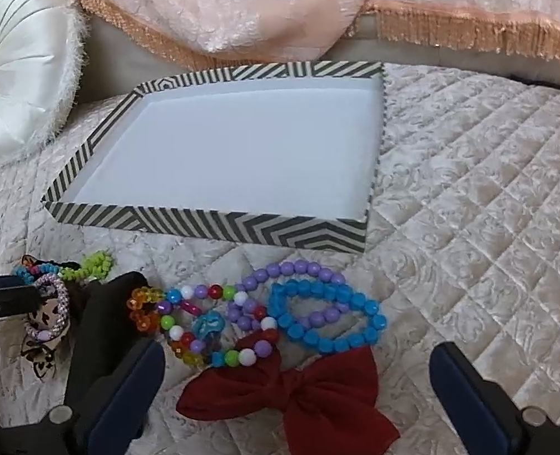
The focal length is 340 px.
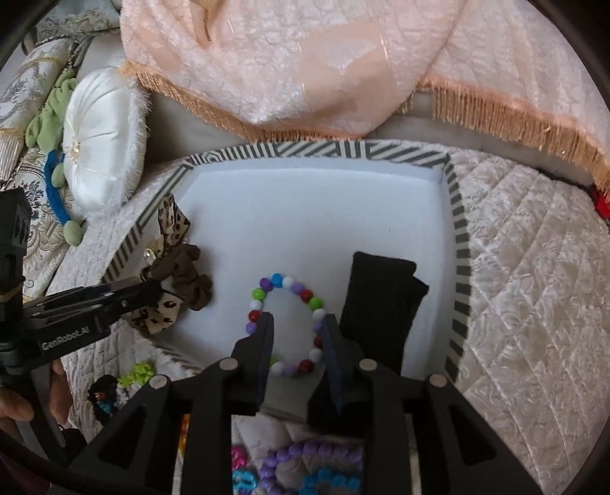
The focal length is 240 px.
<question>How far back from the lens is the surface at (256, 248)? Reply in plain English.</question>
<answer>The z-distance from the camera to the surface at (256, 248) is 20 cm.</answer>
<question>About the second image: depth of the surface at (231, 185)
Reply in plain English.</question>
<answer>Judging by eye, the surface at (231, 185) is 27 cm from the camera.</answer>
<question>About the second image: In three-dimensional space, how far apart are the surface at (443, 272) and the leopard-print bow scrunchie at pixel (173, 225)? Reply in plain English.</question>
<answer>The distance separating the surface at (443, 272) and the leopard-print bow scrunchie at pixel (173, 225) is roughly 24 cm.</answer>
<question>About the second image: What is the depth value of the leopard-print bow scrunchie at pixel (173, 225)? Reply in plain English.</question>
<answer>The distance between the lens and the leopard-print bow scrunchie at pixel (173, 225) is 21 cm.</answer>
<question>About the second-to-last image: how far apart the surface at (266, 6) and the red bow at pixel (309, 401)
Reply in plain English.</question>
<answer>The direct distance between the surface at (266, 6) and the red bow at pixel (309, 401) works out to 41 cm.</answer>
